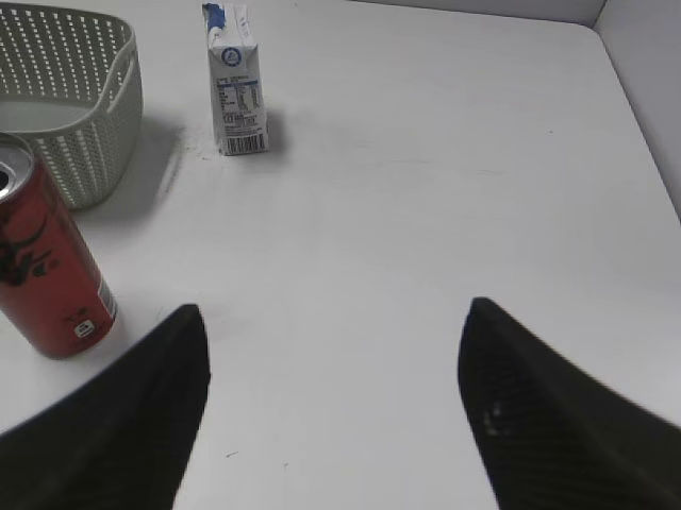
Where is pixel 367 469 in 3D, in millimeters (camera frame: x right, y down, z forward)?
(14, 136, 305)

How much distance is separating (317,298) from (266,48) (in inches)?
12.59

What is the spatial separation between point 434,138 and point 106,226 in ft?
0.961

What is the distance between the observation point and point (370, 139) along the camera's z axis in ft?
1.586

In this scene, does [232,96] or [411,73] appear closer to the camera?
[232,96]

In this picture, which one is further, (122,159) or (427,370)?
(122,159)

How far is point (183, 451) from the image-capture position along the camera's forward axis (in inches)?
4.03

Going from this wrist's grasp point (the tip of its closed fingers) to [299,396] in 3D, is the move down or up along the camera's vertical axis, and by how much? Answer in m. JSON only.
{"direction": "down", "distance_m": 0.076}

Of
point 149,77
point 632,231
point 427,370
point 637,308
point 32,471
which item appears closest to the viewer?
point 32,471

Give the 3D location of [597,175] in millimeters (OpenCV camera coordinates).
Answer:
(227, -54, 470)

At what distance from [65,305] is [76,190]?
11.9 centimetres

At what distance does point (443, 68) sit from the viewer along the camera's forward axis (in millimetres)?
560

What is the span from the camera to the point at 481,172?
46.3cm

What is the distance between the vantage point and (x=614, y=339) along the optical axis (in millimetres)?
367

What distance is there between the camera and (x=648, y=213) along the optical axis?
44.4 cm

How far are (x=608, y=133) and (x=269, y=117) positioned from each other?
325mm

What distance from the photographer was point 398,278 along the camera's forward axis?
1.274 feet

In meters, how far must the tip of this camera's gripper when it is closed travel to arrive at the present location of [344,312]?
0.249

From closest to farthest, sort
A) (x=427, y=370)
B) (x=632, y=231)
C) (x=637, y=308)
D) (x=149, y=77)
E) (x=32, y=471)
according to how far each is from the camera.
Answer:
(x=32, y=471), (x=427, y=370), (x=637, y=308), (x=632, y=231), (x=149, y=77)

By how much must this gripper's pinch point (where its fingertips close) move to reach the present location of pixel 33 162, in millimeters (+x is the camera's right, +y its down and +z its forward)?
(-146, -60, 129)

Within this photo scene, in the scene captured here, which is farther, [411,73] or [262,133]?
[411,73]

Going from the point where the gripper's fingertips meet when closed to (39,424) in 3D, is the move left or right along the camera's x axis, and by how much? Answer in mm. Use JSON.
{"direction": "left", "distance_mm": 41}

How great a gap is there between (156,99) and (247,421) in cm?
32.7

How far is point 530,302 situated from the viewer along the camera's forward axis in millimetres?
382

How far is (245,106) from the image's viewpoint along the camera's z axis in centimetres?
42.2

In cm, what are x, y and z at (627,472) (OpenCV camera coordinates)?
(3.3, 2.7, 6.1)

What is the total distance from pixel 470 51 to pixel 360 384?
1.346ft
